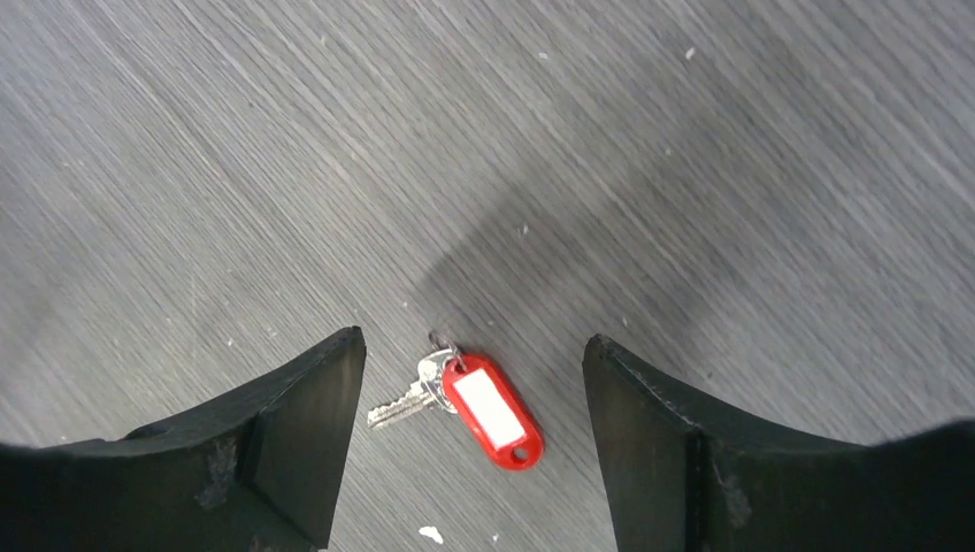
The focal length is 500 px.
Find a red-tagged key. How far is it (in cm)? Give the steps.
Position in the image: (492, 411)
Edge pixels: (457, 360), (532, 466)
Apparent size = sqrt((532 - 457)**2 + (466 - 360)**2) = 130 px
Real size ~ 4.7 cm
Distance from the camera = focal length * real size / apparent size = 500 * 4.7 / 130 = 18.1 cm
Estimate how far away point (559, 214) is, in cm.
16.2
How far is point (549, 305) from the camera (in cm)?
16.9
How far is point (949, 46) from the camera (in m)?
0.13
